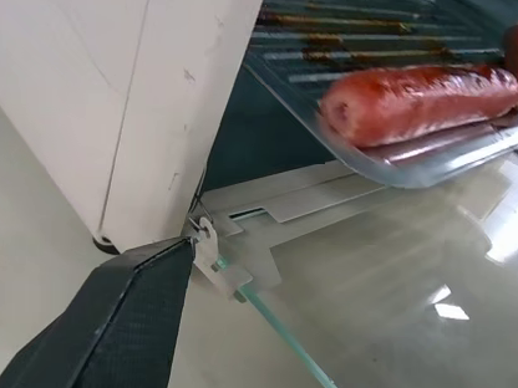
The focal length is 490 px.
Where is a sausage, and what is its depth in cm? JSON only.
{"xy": [379, 106], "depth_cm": 13.5}
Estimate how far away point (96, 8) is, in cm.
12.4
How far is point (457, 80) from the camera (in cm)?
16.6
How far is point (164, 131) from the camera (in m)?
0.12
